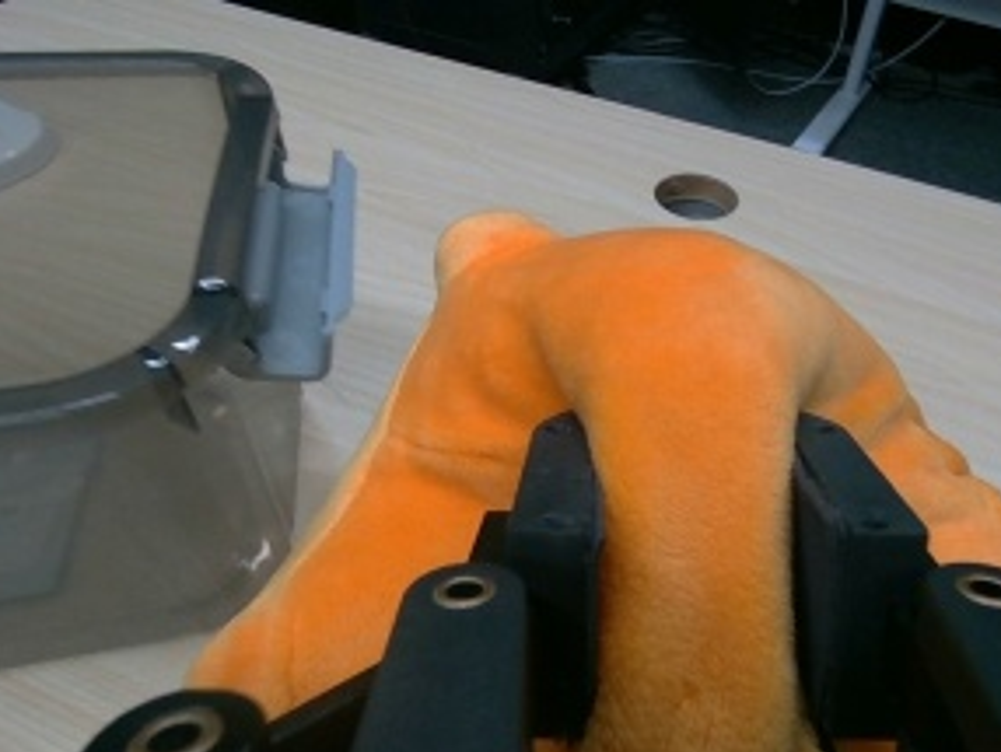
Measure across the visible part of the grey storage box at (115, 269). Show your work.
True size ≈ 18.8 cm
Endpoints: (115, 54), (115, 641)
Size in the image = 641 − 54 = 587 px
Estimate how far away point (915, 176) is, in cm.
171.2
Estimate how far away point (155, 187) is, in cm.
26.4
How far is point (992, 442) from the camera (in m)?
0.33
